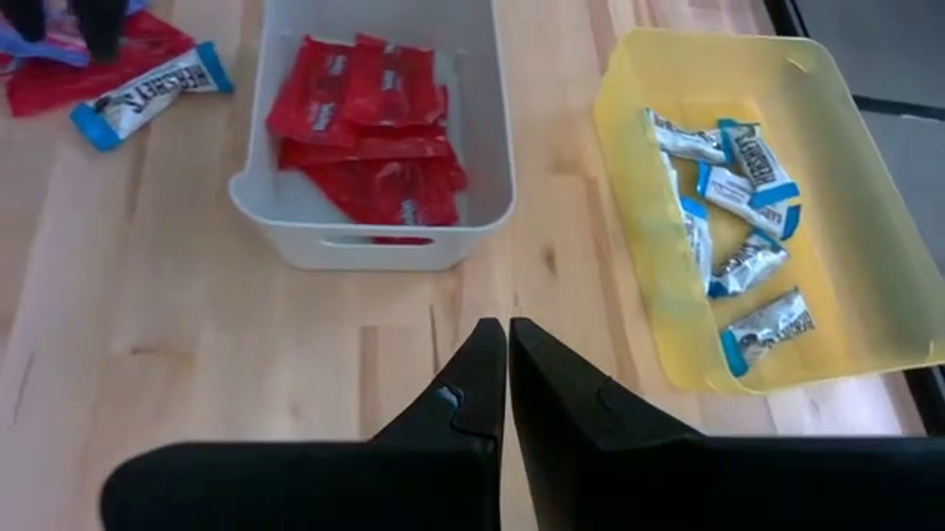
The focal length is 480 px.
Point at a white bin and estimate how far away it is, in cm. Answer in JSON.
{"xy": [319, 242], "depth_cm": 24.3}
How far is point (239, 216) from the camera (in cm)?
29.5
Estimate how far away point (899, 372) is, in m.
0.358
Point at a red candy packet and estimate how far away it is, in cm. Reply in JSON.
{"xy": [47, 86], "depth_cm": 29.2}
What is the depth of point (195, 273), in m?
0.277
